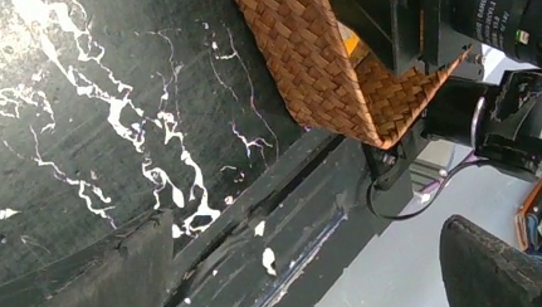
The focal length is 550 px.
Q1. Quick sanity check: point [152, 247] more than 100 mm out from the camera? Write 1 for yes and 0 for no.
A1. 1

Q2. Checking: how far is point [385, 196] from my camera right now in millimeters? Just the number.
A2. 515

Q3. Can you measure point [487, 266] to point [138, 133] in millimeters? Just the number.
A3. 240

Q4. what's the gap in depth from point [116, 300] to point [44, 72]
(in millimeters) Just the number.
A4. 158

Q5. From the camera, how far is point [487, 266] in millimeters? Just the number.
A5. 107

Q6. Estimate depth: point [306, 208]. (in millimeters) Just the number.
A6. 441

